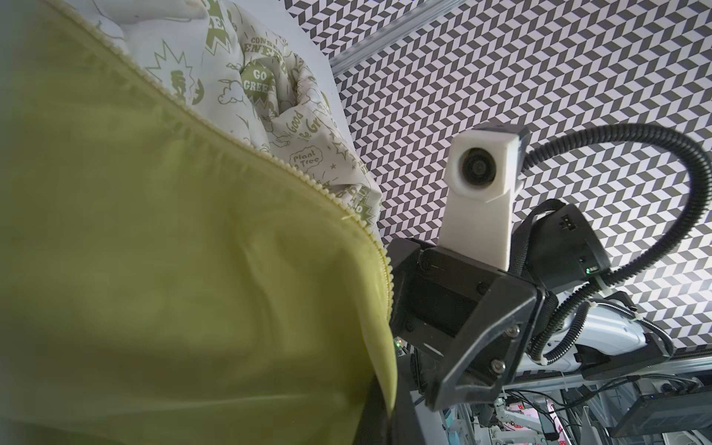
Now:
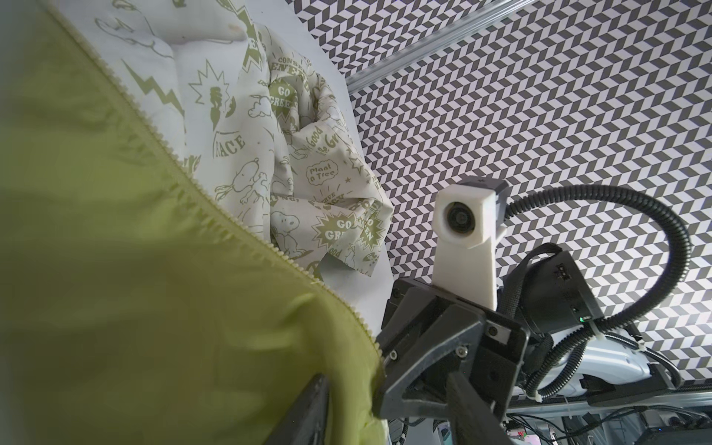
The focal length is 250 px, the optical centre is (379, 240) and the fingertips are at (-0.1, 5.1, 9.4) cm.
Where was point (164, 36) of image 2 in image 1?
[112, 15]
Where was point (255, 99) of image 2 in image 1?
[225, 84]
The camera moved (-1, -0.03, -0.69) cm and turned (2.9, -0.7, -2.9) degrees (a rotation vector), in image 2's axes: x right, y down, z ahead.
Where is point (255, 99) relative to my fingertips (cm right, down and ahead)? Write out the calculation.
Match in image 1: (225, 84)
Lens distortion: small, but non-square pixels can throw off triangulation
Depth by eye: about 22.5 cm
Right of the camera: about -11.3 cm
Down from the camera: about -12.0 cm
From the fingertips = (right, down, depth) - fingertips = (-11.3, -12.0, 22.5) - (-0.1, 5.1, 9.4) = (-11.2, -17.1, 13.1) cm
Is that point where the fingertips would close? no
